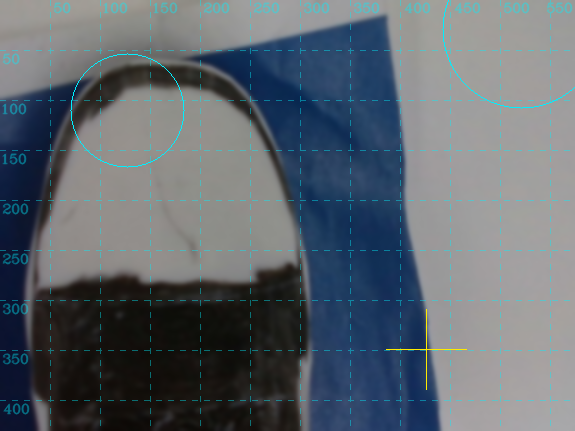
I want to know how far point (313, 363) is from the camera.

5.4 inches

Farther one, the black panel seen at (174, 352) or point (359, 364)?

Point (359, 364)

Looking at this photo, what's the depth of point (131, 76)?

4.0 inches

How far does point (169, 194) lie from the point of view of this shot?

3.7 inches

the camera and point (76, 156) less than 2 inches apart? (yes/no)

No

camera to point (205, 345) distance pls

3.5 inches

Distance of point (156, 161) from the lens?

3.7 inches

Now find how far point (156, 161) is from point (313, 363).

2.8 inches

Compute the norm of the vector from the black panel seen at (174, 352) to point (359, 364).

2.7 inches

